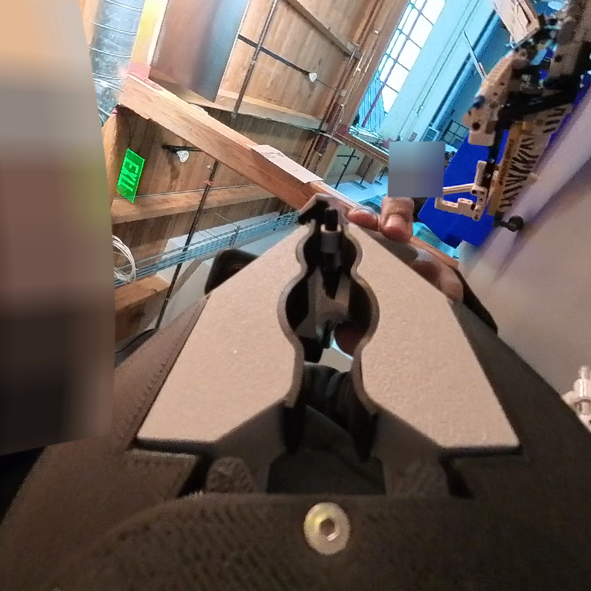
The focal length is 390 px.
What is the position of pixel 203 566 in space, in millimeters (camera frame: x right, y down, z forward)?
(-10, 32, 51)

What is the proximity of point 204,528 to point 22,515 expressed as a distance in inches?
1.08

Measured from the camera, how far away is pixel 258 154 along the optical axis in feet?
7.21

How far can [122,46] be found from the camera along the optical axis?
2.04 m

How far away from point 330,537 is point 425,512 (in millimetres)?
13

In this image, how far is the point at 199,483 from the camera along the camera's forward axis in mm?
65

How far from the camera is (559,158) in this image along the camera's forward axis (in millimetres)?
385

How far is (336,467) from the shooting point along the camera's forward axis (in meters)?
0.34

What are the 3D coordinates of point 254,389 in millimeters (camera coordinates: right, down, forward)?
(-7, 17, 75)

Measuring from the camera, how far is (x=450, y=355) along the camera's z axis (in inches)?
3.10

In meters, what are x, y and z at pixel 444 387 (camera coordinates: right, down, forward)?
(0.028, 0.017, 0.073)

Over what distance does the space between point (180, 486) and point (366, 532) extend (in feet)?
0.09

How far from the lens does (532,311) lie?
9.00 inches

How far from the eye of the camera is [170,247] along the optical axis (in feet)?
16.45

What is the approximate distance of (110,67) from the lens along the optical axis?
2.08 meters
